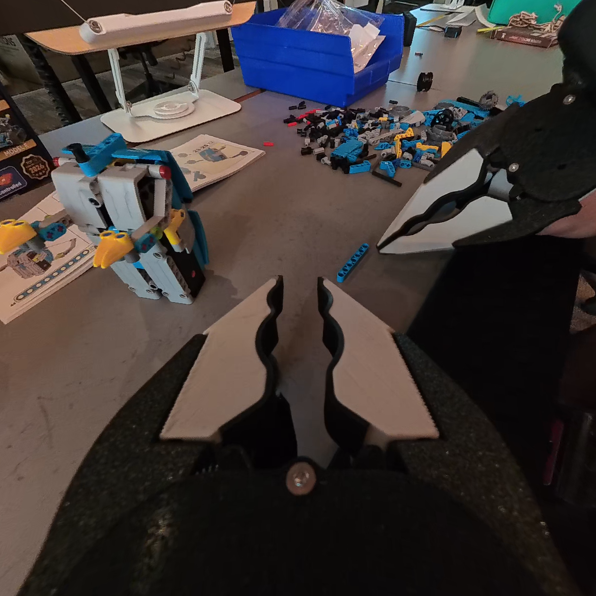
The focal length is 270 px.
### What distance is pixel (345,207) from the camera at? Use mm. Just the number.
330

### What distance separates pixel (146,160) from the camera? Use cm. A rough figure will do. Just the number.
19

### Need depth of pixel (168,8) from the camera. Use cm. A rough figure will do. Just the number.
38

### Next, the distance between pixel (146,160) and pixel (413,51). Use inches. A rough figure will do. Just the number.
38

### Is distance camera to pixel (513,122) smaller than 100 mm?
No

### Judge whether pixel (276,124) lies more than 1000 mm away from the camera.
No

